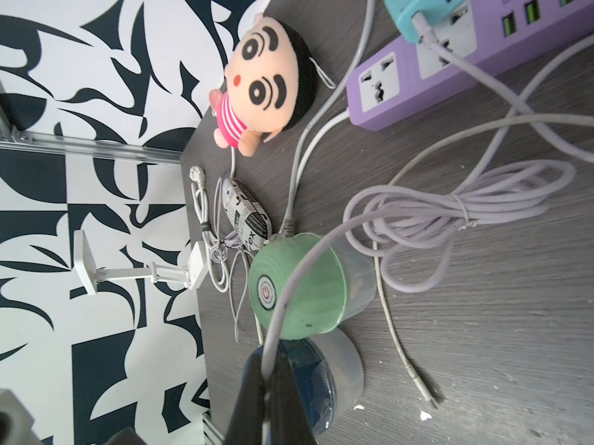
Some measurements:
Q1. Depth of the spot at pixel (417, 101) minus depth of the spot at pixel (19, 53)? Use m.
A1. -0.164 meters

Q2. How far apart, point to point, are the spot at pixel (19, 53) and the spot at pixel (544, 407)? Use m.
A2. 0.750 meters

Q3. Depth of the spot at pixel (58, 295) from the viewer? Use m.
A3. 0.530 meters

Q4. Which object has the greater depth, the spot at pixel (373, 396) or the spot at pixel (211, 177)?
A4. the spot at pixel (211, 177)

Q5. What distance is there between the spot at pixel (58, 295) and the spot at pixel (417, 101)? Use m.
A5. 0.770 meters

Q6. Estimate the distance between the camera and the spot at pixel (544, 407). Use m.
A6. 0.177 meters

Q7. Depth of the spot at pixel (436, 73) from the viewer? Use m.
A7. 0.187 meters

